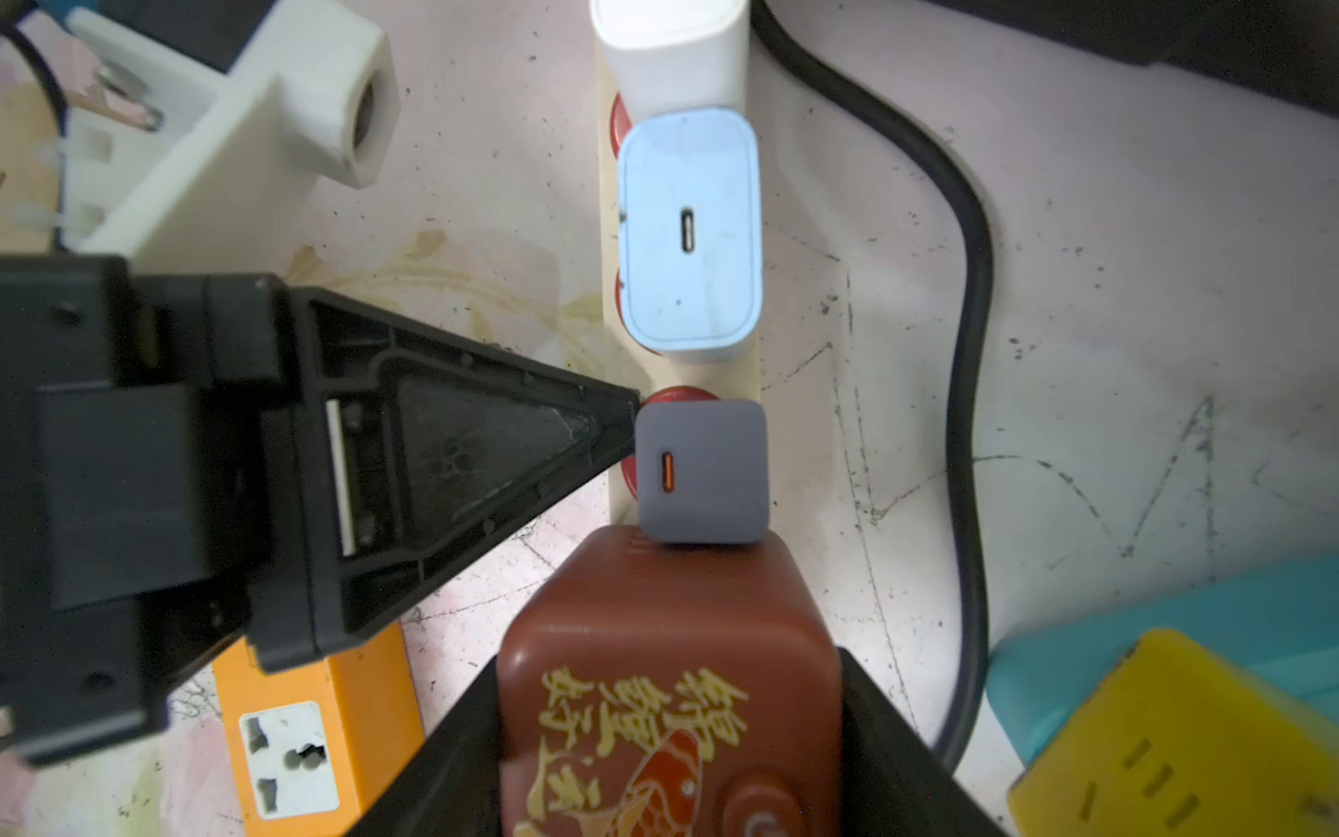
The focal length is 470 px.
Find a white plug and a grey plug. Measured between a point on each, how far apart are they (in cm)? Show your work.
White plug: at (670, 50), depth ~ 8.2 cm
Grey plug: at (701, 471), depth ~ 9.9 cm
Difference across the image ~ 7.1 cm
Depth difference = 9.9 - 8.2 = 1.7 cm
Distance = sqrt(difference across the image**2 + depth difference**2) = sqrt(7.1**2 + 1.7**2) = 7.3 cm
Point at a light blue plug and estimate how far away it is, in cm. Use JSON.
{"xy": [688, 231], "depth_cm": 9.2}
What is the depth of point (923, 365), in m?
0.151
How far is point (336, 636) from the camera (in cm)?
8.4
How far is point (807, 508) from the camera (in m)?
0.157
